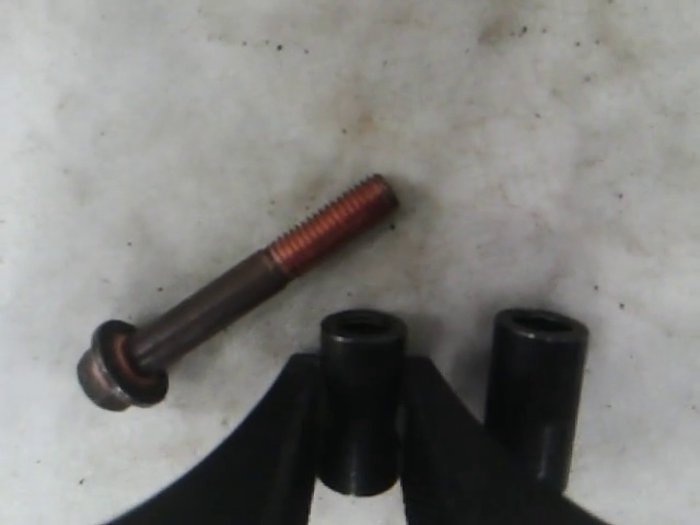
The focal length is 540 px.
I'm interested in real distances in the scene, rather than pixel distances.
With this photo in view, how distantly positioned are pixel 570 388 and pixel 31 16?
12.7 centimetres

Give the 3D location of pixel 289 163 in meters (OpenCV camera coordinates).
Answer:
(-0.013, -0.015, 0.110)

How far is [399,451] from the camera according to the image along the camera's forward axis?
0.110m

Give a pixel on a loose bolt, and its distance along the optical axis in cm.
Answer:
(236, 290), 10.8 cm

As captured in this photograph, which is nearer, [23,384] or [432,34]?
[432,34]

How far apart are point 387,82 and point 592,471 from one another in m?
0.096

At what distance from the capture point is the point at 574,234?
110mm

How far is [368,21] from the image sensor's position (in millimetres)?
103

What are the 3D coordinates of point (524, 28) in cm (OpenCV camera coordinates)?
(3.3, -3.9, 10.2)

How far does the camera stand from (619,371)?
11.6 cm

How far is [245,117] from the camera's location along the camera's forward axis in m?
0.109

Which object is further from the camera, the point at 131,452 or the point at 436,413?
the point at 131,452

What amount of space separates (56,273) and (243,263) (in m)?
0.044

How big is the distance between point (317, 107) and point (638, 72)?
0.061 m

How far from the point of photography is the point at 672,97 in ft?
0.339

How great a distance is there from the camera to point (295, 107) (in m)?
0.108

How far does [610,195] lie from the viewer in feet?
0.354
